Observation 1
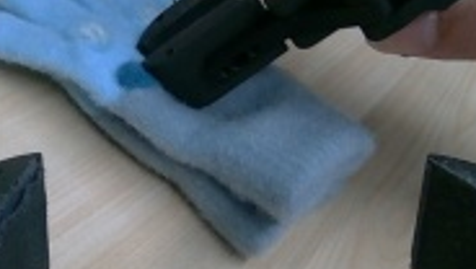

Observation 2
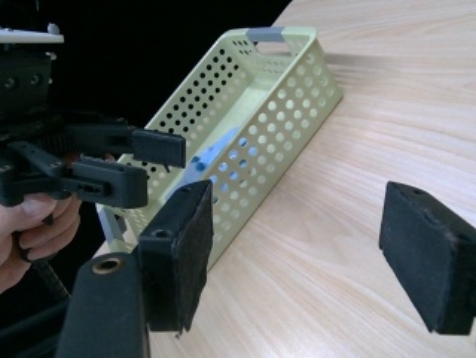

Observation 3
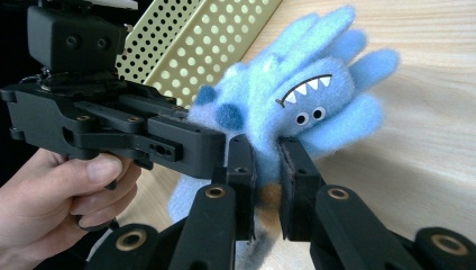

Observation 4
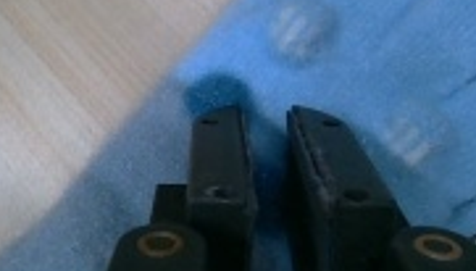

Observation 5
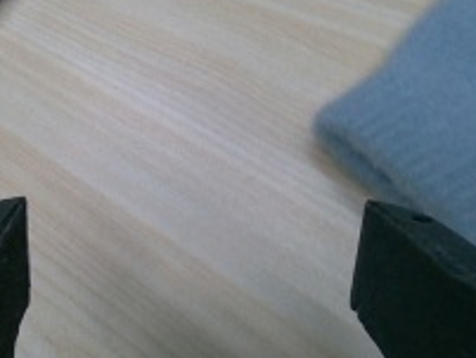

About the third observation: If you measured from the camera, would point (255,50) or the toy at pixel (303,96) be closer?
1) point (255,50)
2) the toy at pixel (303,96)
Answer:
2)
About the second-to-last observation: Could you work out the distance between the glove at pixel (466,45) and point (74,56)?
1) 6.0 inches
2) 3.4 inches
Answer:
2)
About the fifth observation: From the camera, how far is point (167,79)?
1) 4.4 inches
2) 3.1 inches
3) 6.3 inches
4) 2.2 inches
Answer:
3)
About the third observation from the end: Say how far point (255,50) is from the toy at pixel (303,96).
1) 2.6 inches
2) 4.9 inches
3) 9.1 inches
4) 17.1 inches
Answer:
3)
